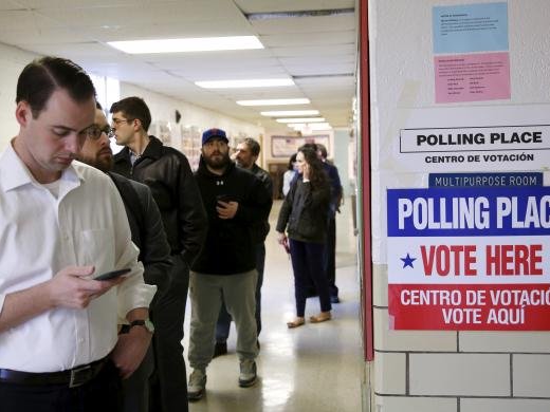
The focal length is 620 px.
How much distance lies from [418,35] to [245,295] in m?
2.46

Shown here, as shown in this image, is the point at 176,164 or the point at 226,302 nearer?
the point at 176,164

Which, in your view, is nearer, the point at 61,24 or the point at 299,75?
the point at 61,24

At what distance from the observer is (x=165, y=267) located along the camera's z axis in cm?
222

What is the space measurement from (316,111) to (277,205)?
6250 millimetres

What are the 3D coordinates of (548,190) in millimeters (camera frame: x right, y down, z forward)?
(678, -38, 1547)

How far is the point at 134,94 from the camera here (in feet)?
25.3

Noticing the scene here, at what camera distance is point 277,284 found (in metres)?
6.79

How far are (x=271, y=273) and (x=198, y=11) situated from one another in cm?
410

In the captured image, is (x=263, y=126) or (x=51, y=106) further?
(x=263, y=126)

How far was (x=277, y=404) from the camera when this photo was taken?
136 inches

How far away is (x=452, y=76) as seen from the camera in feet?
5.11

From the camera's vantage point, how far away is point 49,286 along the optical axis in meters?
1.36

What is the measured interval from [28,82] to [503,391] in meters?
1.40

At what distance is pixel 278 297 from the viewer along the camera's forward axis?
20.2 feet

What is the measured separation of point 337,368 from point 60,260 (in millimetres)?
2864

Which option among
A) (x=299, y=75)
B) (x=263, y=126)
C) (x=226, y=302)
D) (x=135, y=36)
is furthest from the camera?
(x=263, y=126)

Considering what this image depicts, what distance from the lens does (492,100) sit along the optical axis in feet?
5.09

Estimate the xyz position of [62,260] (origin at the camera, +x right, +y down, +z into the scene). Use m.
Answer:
(-0.51, 0.13, 1.50)

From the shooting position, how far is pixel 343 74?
7.44 meters

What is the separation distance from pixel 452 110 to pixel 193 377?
2554 millimetres

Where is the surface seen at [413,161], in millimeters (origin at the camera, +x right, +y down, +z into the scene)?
(347, -113, 1564)

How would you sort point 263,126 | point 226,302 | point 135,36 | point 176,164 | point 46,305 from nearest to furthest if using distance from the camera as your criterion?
point 46,305 → point 176,164 → point 226,302 → point 135,36 → point 263,126
